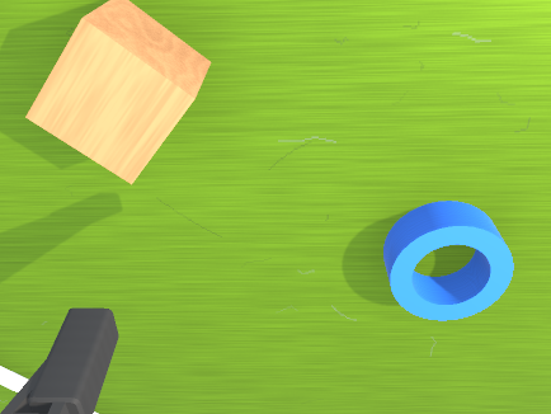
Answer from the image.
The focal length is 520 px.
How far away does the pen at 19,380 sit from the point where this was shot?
It's 280 mm away.

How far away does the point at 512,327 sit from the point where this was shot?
It's 258 mm away.

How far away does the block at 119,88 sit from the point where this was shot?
It's 158 mm away.

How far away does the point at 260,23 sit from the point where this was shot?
It's 185 mm away.

